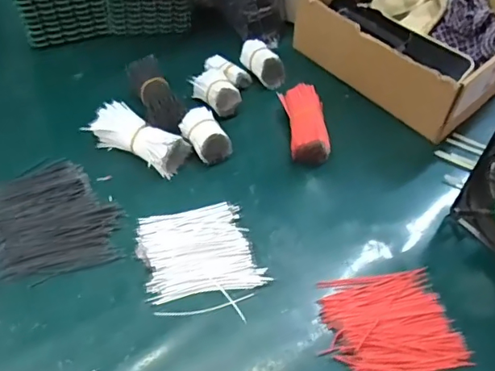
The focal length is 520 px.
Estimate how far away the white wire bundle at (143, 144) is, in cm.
50.9
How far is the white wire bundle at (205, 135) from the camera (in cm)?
51.9
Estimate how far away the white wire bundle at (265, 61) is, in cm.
59.1
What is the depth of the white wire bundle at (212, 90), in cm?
56.3
